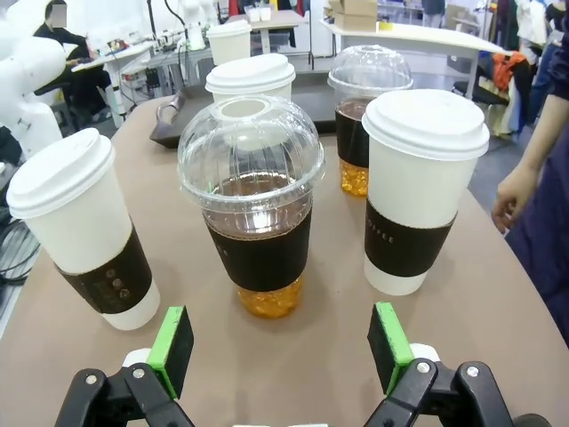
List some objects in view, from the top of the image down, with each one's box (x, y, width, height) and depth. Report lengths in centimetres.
white paper cup: [259, 6, 12, 15]; 200.5 cm
white paper cup: [246, 6, 14, 16]; 200.4 cm
white table: [228, 10, 80, 44]; 202.5 cm
cardboard box: [334, 13, 43, 19]; 141.4 cm
white table: [320, 20, 188, 79]; 145.9 cm
white paper cup: [206, 20, 46, 45]; 52.8 cm
clear plastic dome-lid cup: [328, 45, 85, 151]; 28.6 cm
orange cloth: [493, 52, 33, 39]; 188.5 cm
white paper cup: [205, 53, 91, 49]; 26.8 cm
dark gray tray: [150, 72, 185, 77]; 68.5 cm
white paper cup: [363, 90, 126, 205]; 16.9 cm
clear plastic dome-lid cup: [178, 95, 147, 223]; 16.3 cm
white paper cup: [7, 129, 153, 201]; 16.0 cm

